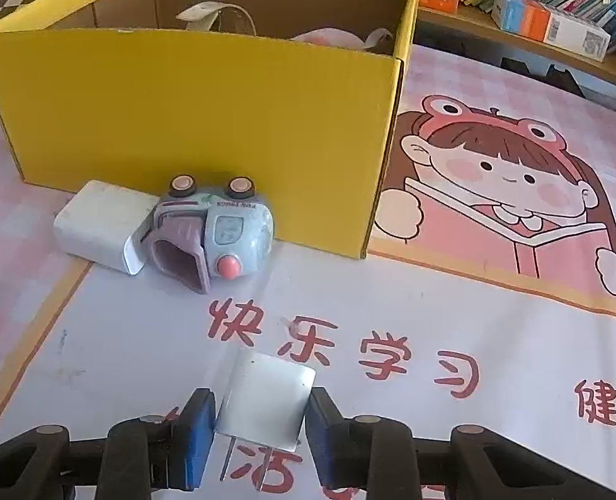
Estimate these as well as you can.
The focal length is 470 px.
Depth reading at the box @ (210, 108), in centimeters? No need to be exact.
Answer: roughly 21 centimetres
So how far away from us is the small white plug adapter @ (267, 401) in this picture, in centimeters? No need to be exact.
Answer: roughly 13 centimetres
Range to point (494, 293), in centimeters? No need to be exact.
Answer: roughly 25 centimetres
Point (496, 388) vs point (385, 264): is the first one farther from the camera? (yes/no)
Answer: no
How much distance separates the camera from point (269, 126), in centimeters? No need to be exact.
Answer: roughly 21 centimetres
